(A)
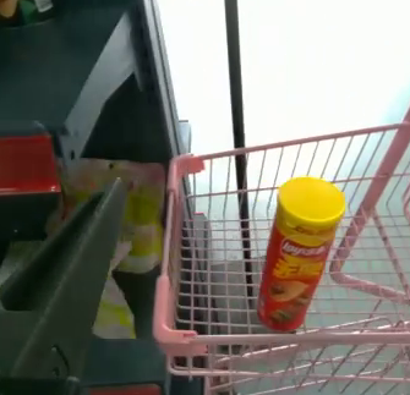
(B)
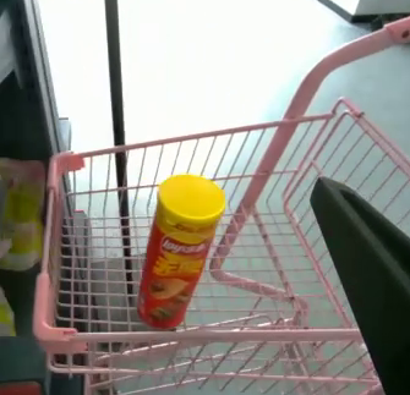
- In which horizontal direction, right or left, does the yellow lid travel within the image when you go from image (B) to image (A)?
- right
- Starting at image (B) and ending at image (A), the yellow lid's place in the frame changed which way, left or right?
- right
